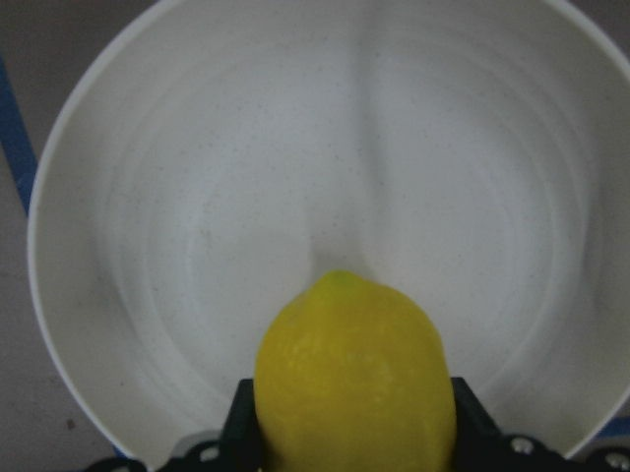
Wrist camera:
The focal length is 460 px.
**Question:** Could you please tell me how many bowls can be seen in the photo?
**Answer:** There is one bowl in the photo.

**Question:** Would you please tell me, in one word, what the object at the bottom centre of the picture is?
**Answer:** Lemon

**Question:** The yellow lemon at (x=354, y=378) — depth? Tell me briefly.
**Answer:** Roughly 11.5 cm.

**Question:** How far back from the lens is the spot at pixel (x=593, y=297)? Tell me briefly.
**Answer:** Roughly 15.9 cm.

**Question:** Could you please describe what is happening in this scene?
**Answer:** A dark gripper is holding a yellow lemon at the bottom of the view, above a large white bowl. The bowl looks otherwise empty and rests on a greyish surface with some blue strips on it.

**Question:** Work out how far the point at (x=247, y=148) is from the camera's viewpoint. Tell me briefly.
**Answer:** The depth is 14.8 cm.

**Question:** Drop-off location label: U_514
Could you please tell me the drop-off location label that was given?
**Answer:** The drop-off location label is U_514.

